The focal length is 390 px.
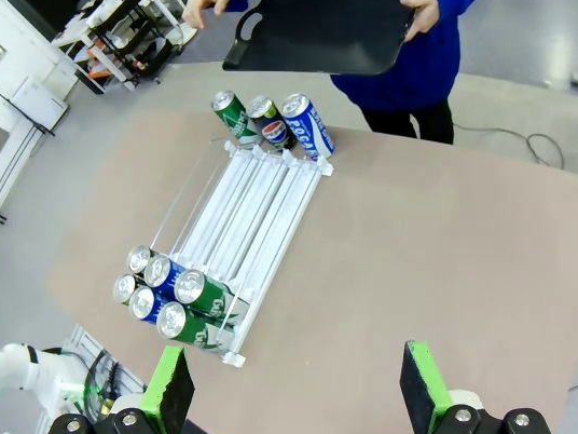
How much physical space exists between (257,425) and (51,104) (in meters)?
3.811

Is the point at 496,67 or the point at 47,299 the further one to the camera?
the point at 47,299

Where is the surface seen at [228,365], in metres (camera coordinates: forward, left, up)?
(0.613, 0.102, -0.243)

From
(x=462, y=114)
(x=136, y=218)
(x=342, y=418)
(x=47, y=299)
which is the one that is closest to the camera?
(x=342, y=418)

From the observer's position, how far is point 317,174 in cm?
69.9

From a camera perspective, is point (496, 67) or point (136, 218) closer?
point (136, 218)

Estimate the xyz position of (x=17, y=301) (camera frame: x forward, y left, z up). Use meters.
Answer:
(2.411, 2.039, -0.613)

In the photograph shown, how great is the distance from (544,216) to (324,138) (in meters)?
0.390

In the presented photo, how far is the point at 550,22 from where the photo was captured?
1668 millimetres

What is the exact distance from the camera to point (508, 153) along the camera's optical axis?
1.477 metres

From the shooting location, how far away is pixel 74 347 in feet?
3.233

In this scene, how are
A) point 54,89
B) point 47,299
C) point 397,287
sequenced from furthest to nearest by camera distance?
point 54,89 → point 47,299 → point 397,287

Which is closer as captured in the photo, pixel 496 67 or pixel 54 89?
pixel 496 67

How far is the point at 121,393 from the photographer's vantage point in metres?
0.860

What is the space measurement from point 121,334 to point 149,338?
3.43 inches

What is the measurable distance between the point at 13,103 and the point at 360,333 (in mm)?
3833

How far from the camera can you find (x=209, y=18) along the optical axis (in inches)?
117.38

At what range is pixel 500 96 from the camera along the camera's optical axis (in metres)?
1.610

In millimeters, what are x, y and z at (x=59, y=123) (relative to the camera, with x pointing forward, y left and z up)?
(3371, 2270, 931)

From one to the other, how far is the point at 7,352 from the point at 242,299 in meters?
0.628

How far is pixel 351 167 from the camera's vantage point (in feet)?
2.242

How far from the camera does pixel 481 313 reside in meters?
0.486

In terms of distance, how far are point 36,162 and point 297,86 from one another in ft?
9.006
